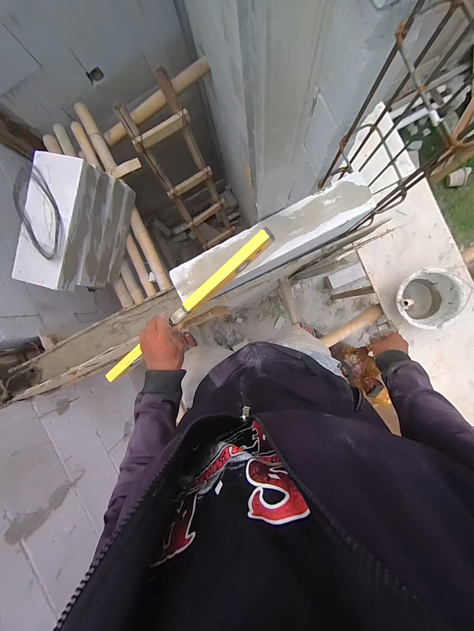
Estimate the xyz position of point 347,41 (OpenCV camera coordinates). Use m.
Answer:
(0.199, -0.495, 0.418)

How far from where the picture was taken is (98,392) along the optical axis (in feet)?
3.959

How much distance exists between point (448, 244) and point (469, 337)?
18.03 inches

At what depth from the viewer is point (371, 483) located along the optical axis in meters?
0.171

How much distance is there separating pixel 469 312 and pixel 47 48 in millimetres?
2612

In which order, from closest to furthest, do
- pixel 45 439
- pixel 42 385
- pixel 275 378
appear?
pixel 275 378 → pixel 42 385 → pixel 45 439

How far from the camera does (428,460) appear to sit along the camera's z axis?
0.592 feet

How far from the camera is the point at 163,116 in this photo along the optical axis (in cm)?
148.8

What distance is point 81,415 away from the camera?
1.092 meters

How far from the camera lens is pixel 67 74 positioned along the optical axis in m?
1.412

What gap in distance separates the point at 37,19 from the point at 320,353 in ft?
6.954

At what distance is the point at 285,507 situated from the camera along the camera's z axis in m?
0.170

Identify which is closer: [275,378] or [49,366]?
[275,378]

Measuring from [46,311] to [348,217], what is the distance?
1378 mm

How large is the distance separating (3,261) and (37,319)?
0.972ft

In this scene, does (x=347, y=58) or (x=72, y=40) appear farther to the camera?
(x=72, y=40)

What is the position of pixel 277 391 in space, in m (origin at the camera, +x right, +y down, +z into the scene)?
(0.061, 0.115, 0.349)

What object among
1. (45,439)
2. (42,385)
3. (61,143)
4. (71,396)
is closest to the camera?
(42,385)

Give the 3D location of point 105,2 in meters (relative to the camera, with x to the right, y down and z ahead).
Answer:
(-0.690, -1.649, 1.218)

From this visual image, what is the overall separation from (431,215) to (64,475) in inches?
77.39

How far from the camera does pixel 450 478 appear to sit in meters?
0.164

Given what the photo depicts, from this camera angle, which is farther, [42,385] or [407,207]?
[407,207]

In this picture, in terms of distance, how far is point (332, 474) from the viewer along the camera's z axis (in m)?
0.183
